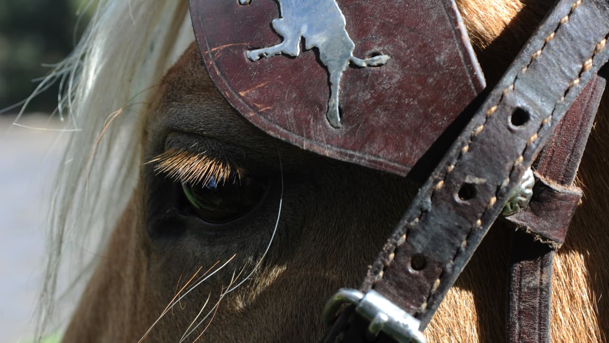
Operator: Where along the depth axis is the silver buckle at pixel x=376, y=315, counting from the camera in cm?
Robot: The silver buckle at pixel x=376, y=315 sits about 30.5 cm away.
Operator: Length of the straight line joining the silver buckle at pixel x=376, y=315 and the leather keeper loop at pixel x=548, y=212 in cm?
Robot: About 7.9 cm, straight-line.
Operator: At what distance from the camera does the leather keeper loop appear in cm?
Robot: 32.1 cm, roughly.
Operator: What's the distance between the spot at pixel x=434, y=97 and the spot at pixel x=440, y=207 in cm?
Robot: I get 4.3 cm.
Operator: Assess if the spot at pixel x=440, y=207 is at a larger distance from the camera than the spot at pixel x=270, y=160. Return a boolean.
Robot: False
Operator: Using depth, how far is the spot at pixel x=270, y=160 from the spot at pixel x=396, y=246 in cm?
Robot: I'd say 7.5 cm.
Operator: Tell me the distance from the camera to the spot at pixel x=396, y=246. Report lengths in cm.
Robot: Its depth is about 31.0 cm.
